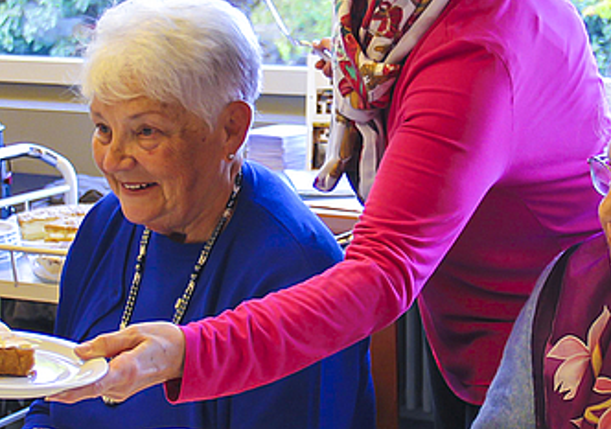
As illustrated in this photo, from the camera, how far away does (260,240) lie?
1763 millimetres

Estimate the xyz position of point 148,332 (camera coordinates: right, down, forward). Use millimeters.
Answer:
(-171, 129, 1238)

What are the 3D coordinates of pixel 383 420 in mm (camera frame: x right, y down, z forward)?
(122, 321, 1744)

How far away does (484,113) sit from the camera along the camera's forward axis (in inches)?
55.3

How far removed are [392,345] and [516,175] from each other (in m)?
0.34

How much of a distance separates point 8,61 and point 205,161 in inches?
126

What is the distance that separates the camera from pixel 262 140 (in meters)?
3.55

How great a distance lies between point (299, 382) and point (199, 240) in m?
0.32

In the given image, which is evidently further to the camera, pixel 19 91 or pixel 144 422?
pixel 19 91

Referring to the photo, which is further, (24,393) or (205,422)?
(205,422)

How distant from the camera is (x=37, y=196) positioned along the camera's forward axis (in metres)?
3.17

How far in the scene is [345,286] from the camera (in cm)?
131

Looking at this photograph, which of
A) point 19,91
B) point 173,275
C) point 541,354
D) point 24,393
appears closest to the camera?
point 24,393

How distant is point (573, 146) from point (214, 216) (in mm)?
594

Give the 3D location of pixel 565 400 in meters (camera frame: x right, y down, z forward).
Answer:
(0.34, 0.24, 1.45)

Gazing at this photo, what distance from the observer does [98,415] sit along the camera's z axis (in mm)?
1760

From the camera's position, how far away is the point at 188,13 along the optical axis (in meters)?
1.82

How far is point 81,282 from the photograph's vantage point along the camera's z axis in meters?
1.97

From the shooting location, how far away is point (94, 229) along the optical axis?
6.52 feet

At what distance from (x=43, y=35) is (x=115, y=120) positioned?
3093 millimetres

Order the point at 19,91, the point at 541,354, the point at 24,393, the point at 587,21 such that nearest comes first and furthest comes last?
the point at 24,393
the point at 541,354
the point at 587,21
the point at 19,91

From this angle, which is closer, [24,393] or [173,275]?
[24,393]

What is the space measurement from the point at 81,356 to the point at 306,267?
1.73 feet
